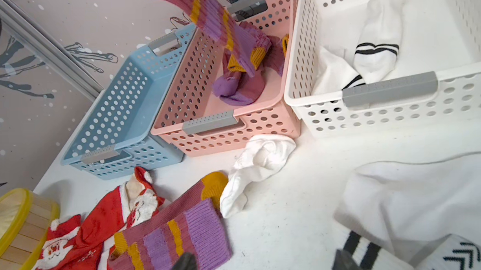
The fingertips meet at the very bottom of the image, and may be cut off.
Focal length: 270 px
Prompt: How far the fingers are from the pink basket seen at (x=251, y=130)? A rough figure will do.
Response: 265 mm.

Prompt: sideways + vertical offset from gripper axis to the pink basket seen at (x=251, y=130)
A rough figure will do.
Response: Left by 17 mm, down by 91 mm.

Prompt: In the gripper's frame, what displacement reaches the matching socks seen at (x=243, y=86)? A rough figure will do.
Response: Left by 36 mm, down by 76 mm, forward by 365 mm.

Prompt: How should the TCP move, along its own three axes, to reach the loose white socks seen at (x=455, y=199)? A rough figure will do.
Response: Right by 166 mm, down by 77 mm, forward by 113 mm.

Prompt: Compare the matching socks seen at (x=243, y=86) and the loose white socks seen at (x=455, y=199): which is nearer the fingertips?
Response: The loose white socks.

